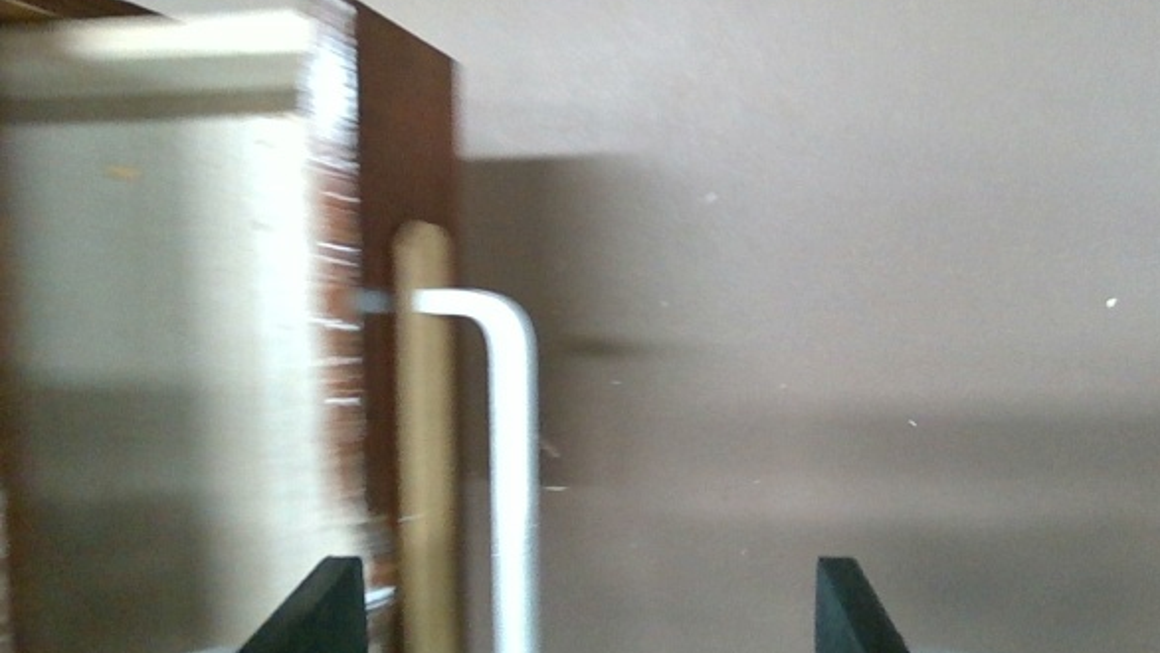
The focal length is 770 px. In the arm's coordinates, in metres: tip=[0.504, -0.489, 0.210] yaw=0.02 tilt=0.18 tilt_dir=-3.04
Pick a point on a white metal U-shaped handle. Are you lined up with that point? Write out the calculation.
White metal U-shaped handle: at (503, 321)
Spot straight below the gripper: (697, 376)
Error right in the image ≈ -0.043 m
Error up in the image ≈ 0.047 m
Image right, in the arm's axes = (cos(yaw), sin(yaw)) = (cos(0.02), sin(0.02)) = (1.000, 0.020)
Image up, in the arm's axes = (-sin(yaw), cos(yaw)) = (-0.020, 1.000)
Move = error right * image right + error up * image up = -0.043 * (1.000, 0.020) + 0.047 * (-0.020, 1.000) = (-0.044, 0.046) m
New position = tip + move = (0.504, -0.489) + (-0.044, 0.046) = (0.460, -0.443) m
Distance to move = sqrt((-0.044)^2 + 0.046^2) = 0.064 m
Lined up (within 0.02 m)? 0.064 >= 0.02, so no
